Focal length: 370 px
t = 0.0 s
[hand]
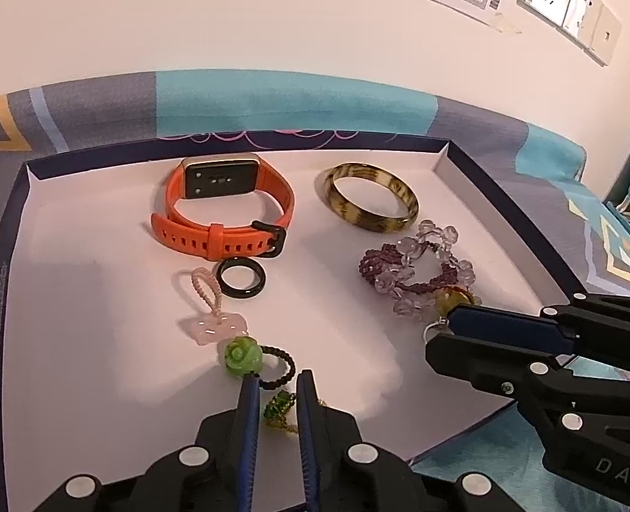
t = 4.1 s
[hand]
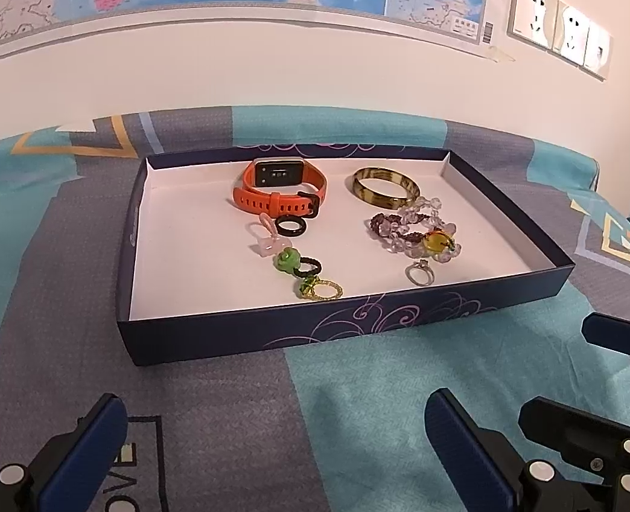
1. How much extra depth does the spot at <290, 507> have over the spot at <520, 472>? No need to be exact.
about 0.05 m
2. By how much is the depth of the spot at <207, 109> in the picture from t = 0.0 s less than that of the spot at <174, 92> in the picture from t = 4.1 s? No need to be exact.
0.08 m
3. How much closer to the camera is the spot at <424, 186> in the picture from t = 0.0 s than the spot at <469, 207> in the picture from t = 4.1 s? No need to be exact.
0.06 m
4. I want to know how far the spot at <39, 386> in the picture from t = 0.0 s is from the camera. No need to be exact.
about 0.10 m
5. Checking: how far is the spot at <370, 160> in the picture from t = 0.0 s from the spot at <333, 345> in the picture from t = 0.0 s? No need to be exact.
about 0.15 m
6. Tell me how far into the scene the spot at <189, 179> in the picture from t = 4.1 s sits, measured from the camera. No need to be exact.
about 0.29 m
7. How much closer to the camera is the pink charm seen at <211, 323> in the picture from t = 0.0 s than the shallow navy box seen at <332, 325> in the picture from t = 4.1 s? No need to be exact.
0.03 m
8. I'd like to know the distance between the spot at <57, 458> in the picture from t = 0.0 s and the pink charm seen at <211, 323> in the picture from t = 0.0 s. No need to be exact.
about 0.08 m
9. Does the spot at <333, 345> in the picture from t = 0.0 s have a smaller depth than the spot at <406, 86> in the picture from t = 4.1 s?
yes
